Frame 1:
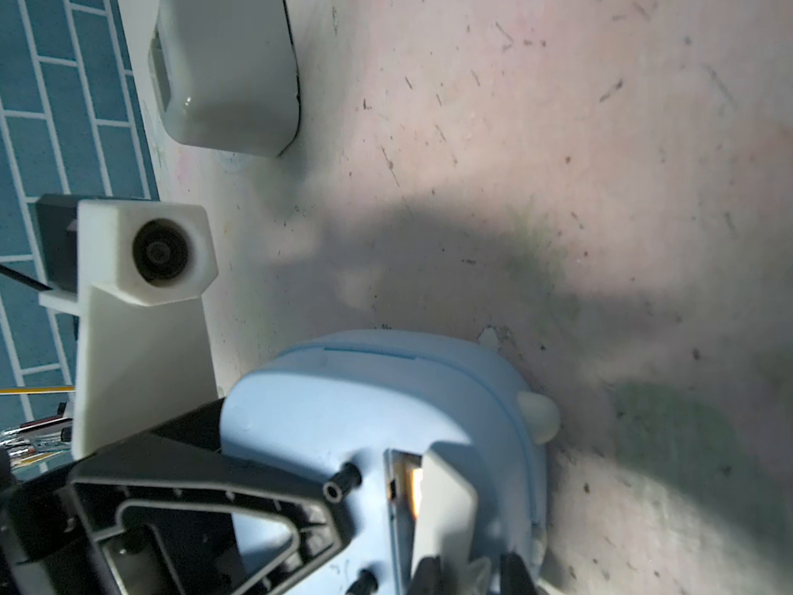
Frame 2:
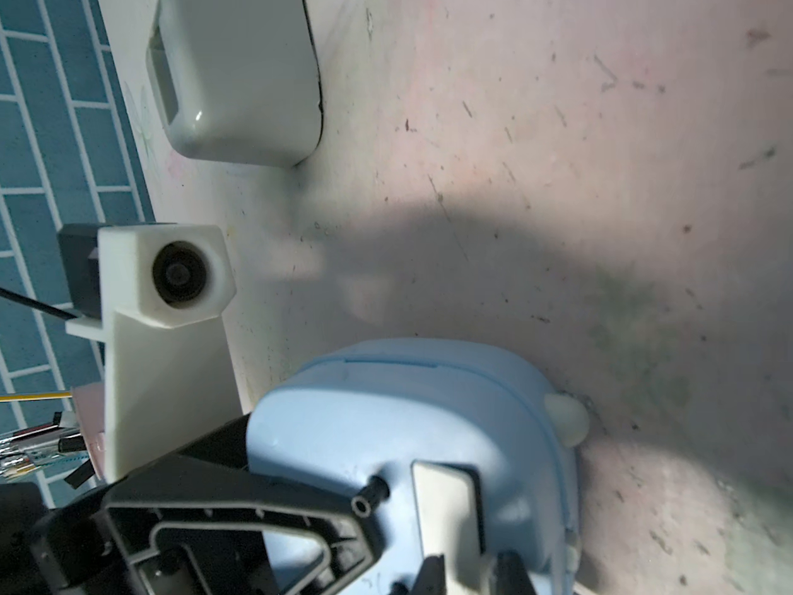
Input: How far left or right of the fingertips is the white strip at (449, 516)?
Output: 0.3 centimeters left
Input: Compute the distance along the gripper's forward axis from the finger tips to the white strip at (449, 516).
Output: about 0.9 centimeters
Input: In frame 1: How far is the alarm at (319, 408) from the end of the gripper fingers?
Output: about 5.1 centimeters
